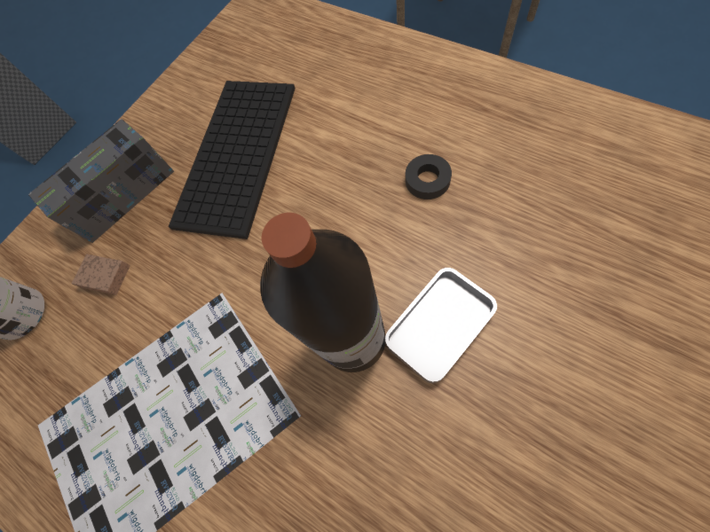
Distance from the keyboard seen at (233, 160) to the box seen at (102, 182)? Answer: 192 mm
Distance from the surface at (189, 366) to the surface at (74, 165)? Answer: 346 mm
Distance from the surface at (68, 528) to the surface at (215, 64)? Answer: 762 mm
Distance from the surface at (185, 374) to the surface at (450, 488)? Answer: 364 mm
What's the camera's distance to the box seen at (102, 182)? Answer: Roughly 578 mm from the viewpoint.
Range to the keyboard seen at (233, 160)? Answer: It's 635 mm away.
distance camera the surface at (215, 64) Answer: Maybe 749 mm.
